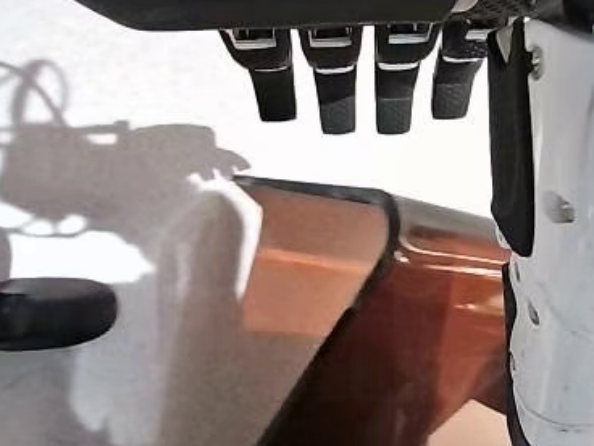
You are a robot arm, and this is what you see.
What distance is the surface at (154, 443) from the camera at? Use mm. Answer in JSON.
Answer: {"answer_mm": 536}
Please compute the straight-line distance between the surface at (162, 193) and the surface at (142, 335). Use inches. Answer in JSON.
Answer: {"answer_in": 5.5}
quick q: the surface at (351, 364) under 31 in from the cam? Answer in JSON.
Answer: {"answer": true}
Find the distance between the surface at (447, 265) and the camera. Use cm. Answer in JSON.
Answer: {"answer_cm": 26.8}
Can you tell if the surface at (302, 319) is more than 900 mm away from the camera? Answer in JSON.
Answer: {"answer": false}
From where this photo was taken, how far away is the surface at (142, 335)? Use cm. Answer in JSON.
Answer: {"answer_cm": 53.8}
